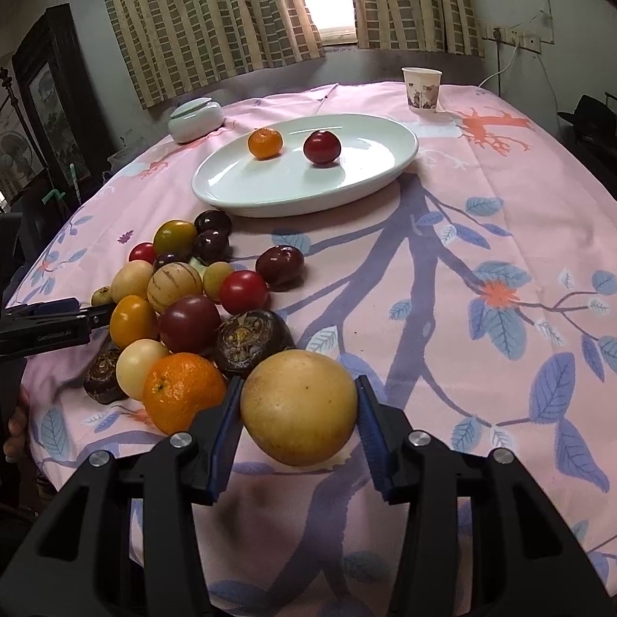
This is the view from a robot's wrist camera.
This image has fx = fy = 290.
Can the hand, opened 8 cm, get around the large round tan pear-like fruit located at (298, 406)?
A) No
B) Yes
B) Yes

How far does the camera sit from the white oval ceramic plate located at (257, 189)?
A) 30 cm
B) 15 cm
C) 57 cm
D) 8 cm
A) 30 cm

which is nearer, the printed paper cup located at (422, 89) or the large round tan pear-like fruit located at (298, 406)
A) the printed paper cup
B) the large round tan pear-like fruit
B) the large round tan pear-like fruit

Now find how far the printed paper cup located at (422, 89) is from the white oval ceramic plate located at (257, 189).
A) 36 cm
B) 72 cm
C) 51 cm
A) 36 cm

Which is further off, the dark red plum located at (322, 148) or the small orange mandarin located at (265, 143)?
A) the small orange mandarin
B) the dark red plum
A) the small orange mandarin

